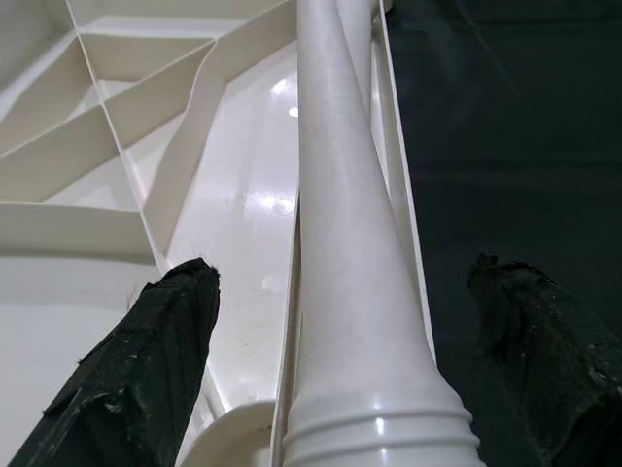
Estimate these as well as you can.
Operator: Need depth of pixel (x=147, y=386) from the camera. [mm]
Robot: 63 mm.
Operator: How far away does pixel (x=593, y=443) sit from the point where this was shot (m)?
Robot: 0.061 m.
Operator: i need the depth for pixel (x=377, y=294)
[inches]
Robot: 4.0 in.
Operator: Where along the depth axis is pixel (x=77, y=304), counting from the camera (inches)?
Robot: 6.6 in.
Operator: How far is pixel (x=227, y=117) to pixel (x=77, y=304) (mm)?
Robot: 131 mm.
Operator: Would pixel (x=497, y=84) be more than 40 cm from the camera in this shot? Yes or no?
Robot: No.
